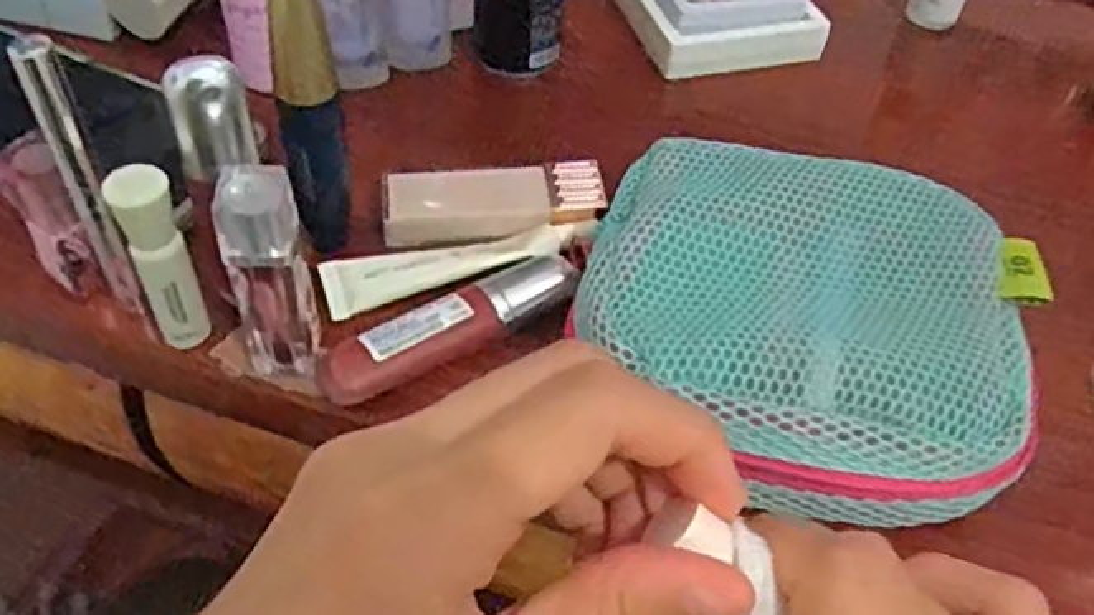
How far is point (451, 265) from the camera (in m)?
0.37
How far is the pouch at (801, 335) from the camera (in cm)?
33.0
